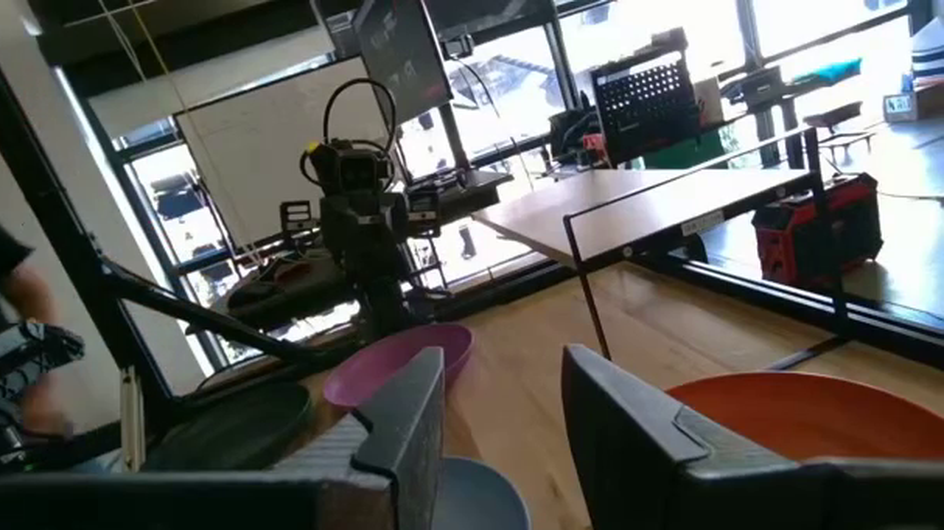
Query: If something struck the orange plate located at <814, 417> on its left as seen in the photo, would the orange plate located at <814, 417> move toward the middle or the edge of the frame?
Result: the edge
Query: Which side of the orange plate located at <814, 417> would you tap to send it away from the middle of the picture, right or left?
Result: left
